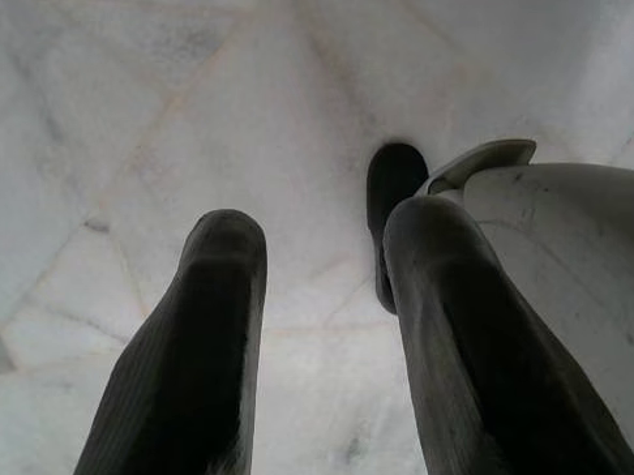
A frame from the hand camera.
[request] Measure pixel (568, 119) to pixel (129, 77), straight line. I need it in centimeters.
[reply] approx. 50.1 cm
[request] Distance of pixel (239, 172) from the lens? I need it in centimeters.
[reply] approx. 61.4 cm
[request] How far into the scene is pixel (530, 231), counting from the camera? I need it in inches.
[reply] approx. 7.3 in
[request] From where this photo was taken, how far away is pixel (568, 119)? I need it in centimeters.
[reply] approx. 59.9 cm
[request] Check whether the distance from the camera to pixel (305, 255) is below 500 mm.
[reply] no
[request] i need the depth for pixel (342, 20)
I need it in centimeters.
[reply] approx. 58.0 cm
